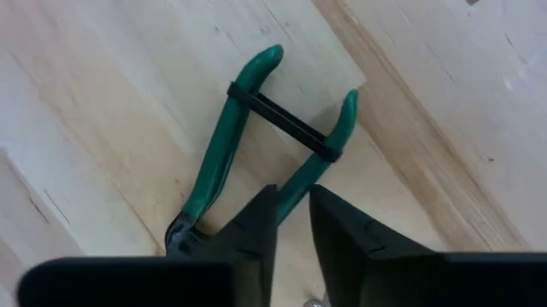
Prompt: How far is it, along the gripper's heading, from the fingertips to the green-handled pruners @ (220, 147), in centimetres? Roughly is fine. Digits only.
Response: 1

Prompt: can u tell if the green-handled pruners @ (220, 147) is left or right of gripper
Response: left

